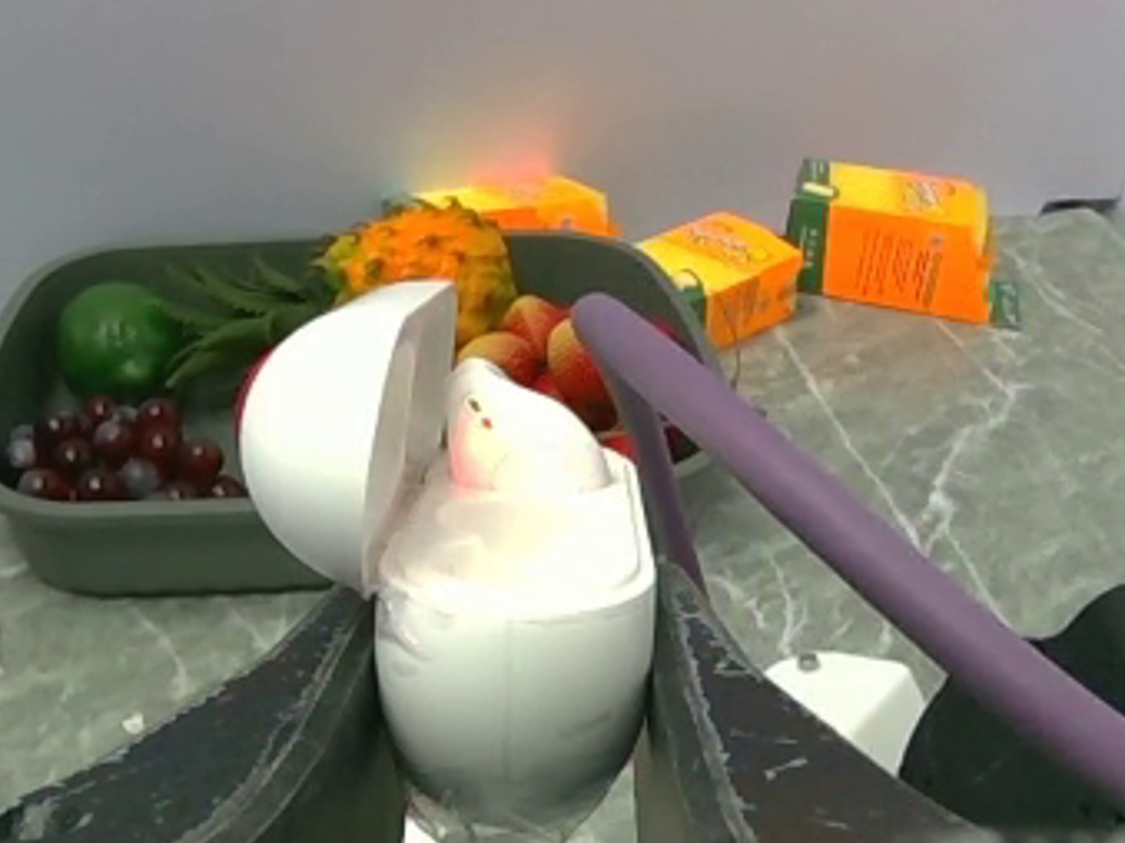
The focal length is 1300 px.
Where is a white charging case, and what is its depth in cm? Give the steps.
Location: (512, 595)
Endpoints: (343, 310), (610, 777)
Size in the image = √((610 - 343)² + (777 - 310)²) = 538 px
Physical size ≈ 4.6 cm
Depth = focal length × physical size / size in the image = 1300 × 4.6 / 538 = 11.1 cm
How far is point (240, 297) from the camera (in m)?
0.68
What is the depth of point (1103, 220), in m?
1.00
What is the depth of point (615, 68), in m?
0.82
